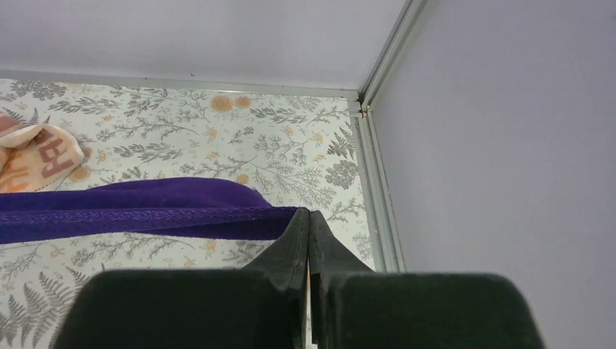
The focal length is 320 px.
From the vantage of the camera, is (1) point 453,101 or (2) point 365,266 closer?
(2) point 365,266

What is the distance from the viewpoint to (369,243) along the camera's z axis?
0.524 metres

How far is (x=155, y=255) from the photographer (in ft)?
1.484

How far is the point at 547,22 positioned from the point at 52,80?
721 millimetres

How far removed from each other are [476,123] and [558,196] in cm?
13.3

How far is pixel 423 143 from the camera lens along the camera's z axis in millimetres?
501

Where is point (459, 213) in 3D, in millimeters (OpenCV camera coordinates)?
(200, 47, 423)

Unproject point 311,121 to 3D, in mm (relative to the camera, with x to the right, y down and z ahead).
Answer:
(2, -110, 613)

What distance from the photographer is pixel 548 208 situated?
0.983 ft

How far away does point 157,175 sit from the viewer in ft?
1.659

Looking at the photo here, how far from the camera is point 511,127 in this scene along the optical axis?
1.109 feet

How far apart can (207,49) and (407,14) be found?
1.125 feet

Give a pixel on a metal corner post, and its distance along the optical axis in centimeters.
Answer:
[378, 167], 61.4 centimeters

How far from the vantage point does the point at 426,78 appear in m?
0.489

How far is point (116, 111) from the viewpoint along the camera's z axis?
0.543 m

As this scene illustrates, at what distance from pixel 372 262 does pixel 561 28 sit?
14.85 inches

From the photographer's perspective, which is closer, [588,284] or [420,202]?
[588,284]

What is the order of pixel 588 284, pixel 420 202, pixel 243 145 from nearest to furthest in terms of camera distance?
pixel 588 284 < pixel 420 202 < pixel 243 145
